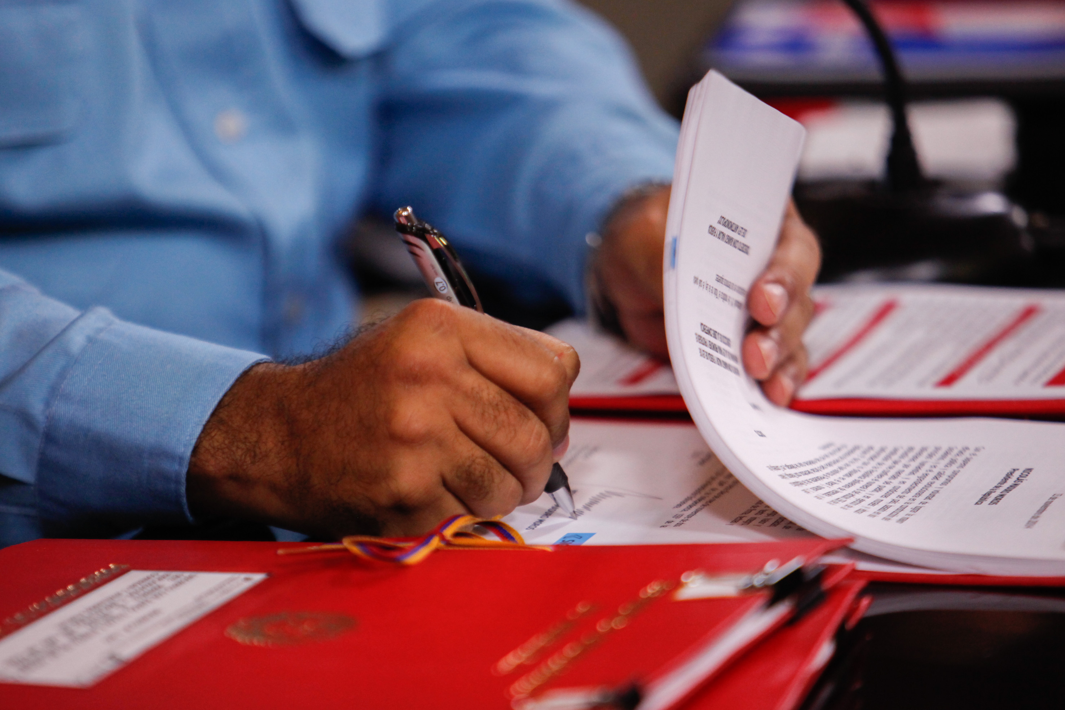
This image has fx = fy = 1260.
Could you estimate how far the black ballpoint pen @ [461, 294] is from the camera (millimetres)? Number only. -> 459
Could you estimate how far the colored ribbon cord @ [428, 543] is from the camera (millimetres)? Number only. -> 393
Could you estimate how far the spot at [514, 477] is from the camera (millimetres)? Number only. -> 428
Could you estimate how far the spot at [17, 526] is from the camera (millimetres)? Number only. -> 469
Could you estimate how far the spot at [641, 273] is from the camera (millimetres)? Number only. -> 612
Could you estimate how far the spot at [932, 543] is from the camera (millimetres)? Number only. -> 395
